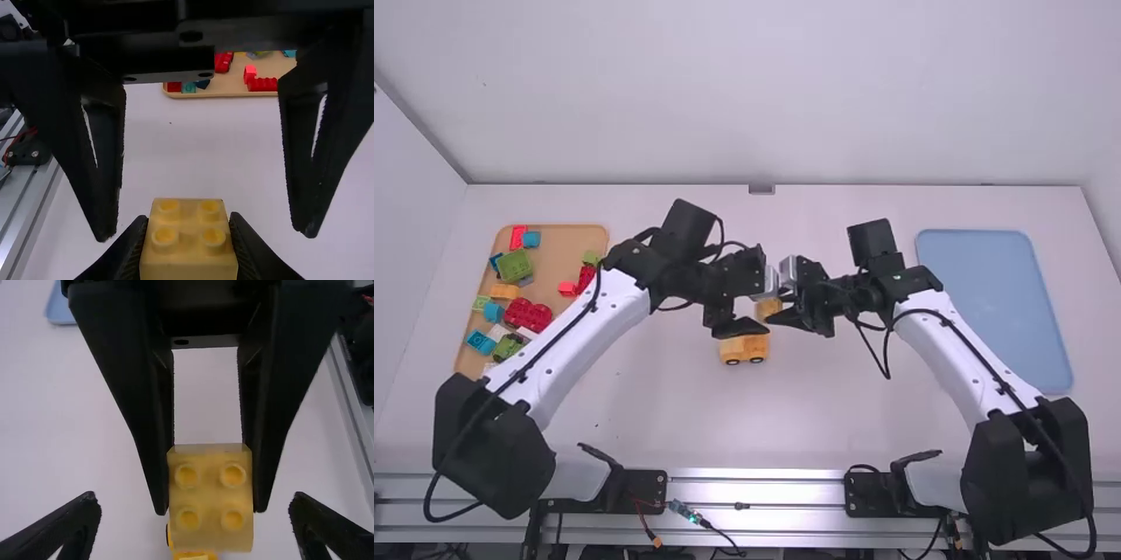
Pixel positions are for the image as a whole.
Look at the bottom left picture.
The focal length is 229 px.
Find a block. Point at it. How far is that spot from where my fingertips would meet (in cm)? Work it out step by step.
Where the fingertips would meet: at (193, 504), depth: about 9.5 cm
Block: at (210, 498), depth: about 8.3 cm
Ahead = object depth - fingertip depth = 8.3 - 9.5 = -1.2 cm
Right of the fingertips: about 0.6 cm
Down from the fingertips: about -0.6 cm
Distance = sqrt(ahead^2 + right^2 + down^2) = sqrt((-1.2)^2 + 0.6^2 + (-0.6)^2) = 1.5 cm
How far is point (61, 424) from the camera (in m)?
0.361
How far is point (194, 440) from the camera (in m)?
0.342
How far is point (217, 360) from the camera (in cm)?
39.7
